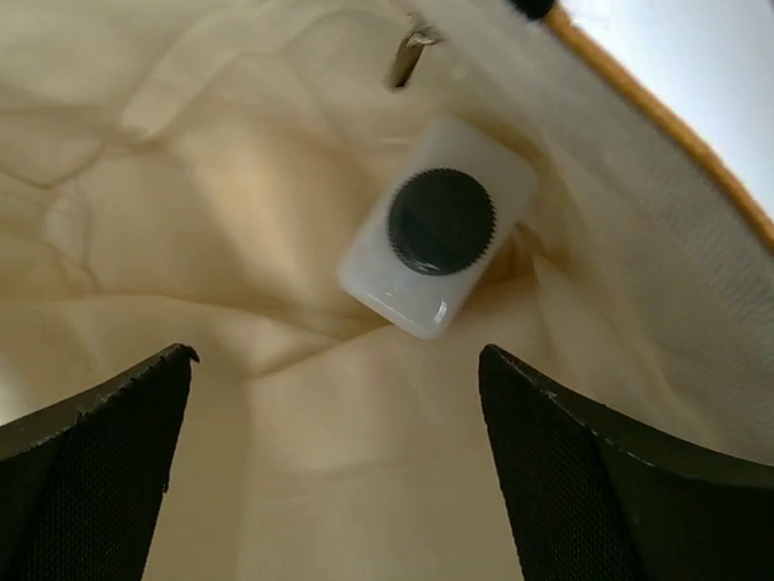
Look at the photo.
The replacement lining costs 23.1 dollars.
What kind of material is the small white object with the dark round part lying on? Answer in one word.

Fabric

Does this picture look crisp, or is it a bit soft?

It looks a bit soft and slightly blurry.

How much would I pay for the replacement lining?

23.1 dollars

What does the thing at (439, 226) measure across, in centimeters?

Looks like 3.8 centimeters.

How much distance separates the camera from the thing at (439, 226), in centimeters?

Somewhere near 18.4 centimeters.

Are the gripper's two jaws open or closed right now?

The jaws are open, with a wide gap between them.

